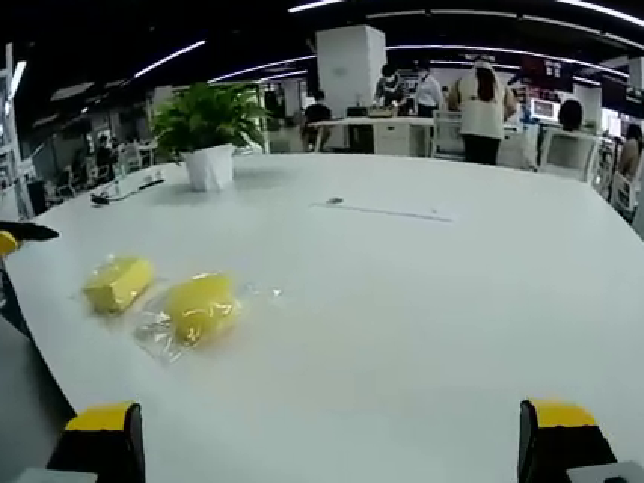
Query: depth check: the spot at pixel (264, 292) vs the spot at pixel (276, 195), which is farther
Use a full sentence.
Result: Comparing how far the spot at pixel (264, 292) and the spot at pixel (276, 195) are from the camera, the farther is the spot at pixel (276, 195).
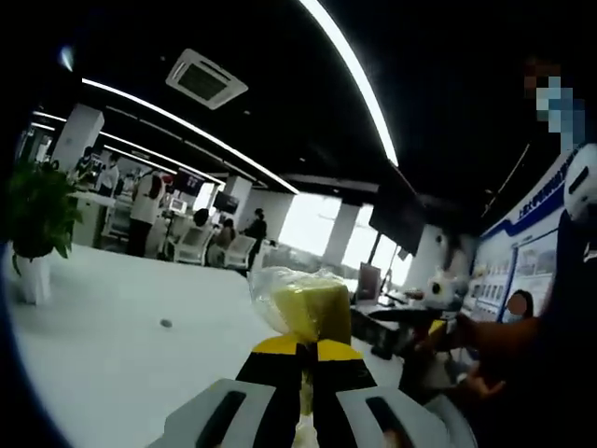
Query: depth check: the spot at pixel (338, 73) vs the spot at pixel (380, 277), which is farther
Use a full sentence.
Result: Comparing how far the spot at pixel (338, 73) and the spot at pixel (380, 277) are from the camera, the farther is the spot at pixel (338, 73).
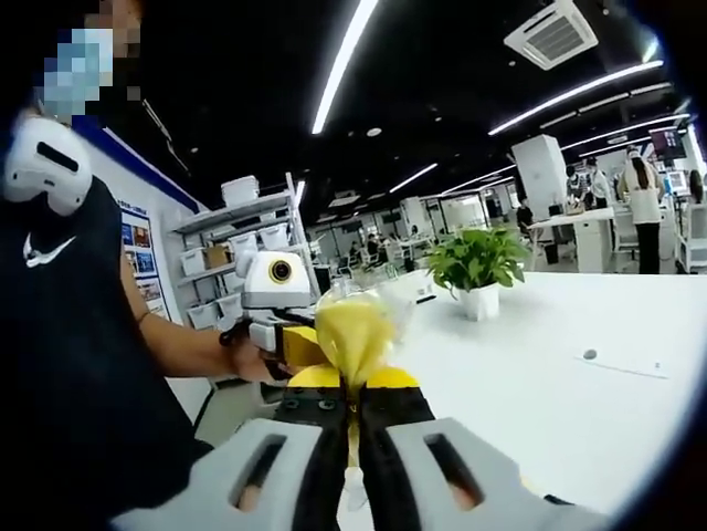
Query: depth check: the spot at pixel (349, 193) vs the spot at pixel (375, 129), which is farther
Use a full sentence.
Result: Comparing how far the spot at pixel (349, 193) and the spot at pixel (375, 129) are from the camera, the farther is the spot at pixel (349, 193).
